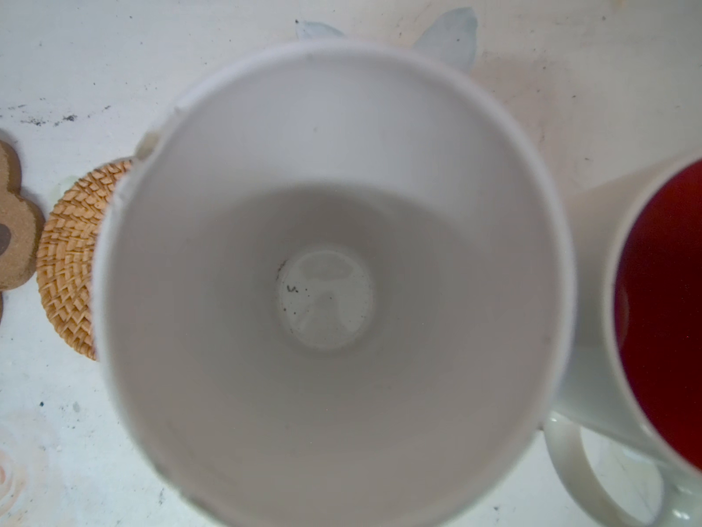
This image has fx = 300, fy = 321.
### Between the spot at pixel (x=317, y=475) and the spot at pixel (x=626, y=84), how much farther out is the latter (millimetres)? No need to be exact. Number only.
137

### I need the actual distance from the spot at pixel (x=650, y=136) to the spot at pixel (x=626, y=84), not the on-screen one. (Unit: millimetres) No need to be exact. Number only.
31

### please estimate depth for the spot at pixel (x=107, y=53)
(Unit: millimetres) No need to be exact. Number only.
167

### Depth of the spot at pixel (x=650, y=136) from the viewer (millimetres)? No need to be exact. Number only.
194

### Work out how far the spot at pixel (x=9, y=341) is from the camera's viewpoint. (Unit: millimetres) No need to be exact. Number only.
144

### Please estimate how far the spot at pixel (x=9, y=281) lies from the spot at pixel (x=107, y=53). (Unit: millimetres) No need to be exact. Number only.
136

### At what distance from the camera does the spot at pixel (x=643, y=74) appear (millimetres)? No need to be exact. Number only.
197

